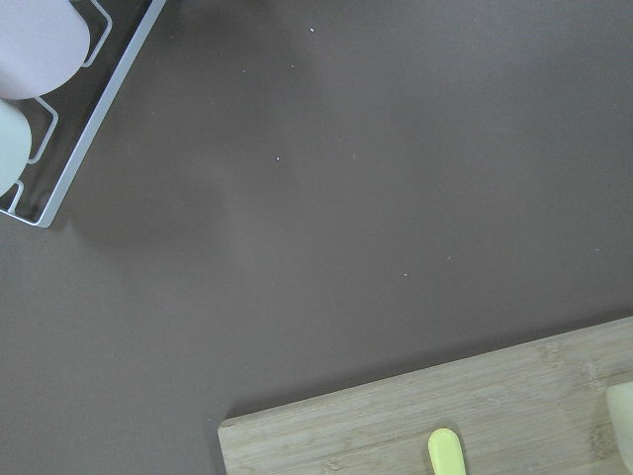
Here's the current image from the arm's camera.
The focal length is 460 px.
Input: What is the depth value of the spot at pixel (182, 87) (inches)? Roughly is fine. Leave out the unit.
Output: 15
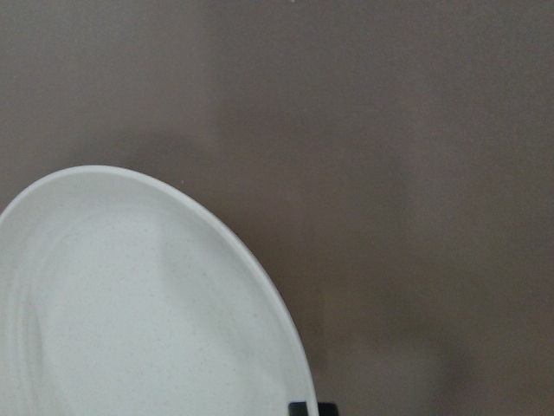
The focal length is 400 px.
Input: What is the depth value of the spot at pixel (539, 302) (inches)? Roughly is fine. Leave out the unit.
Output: 6
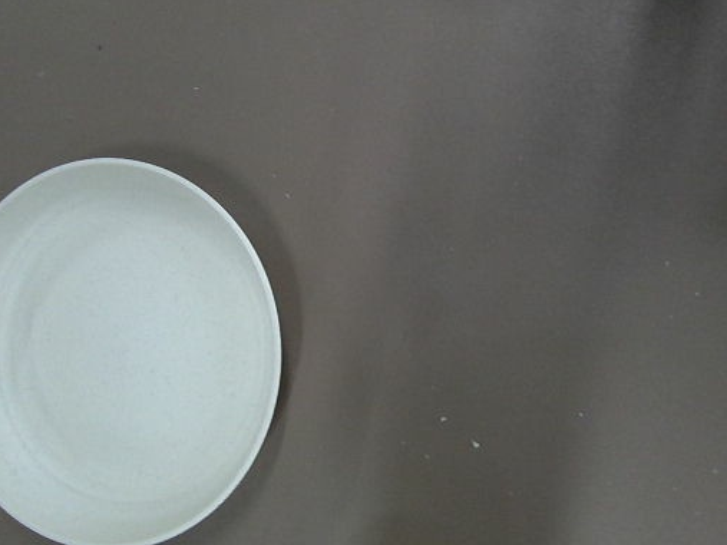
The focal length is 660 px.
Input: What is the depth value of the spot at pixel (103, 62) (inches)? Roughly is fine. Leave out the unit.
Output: 15
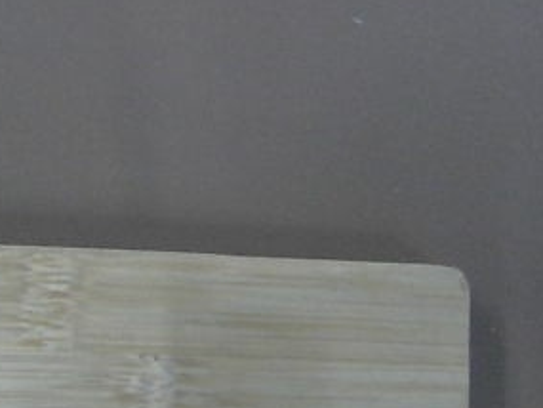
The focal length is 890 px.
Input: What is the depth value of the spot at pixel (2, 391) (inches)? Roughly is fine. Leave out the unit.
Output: 7
